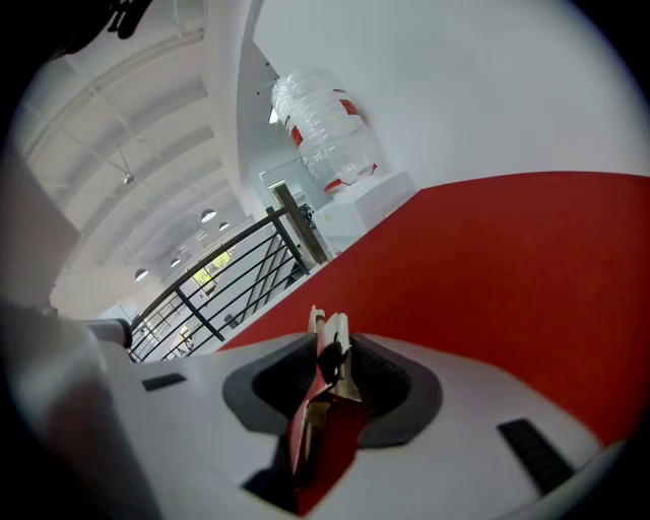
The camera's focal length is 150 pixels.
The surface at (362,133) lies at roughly 40.4 centimeters from the camera.
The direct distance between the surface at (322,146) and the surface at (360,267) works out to 38.7 centimeters.
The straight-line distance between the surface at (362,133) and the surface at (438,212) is 35.5 centimeters.
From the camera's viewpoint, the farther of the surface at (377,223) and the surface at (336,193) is the surface at (336,193).
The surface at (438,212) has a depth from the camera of 26.6 centimeters.
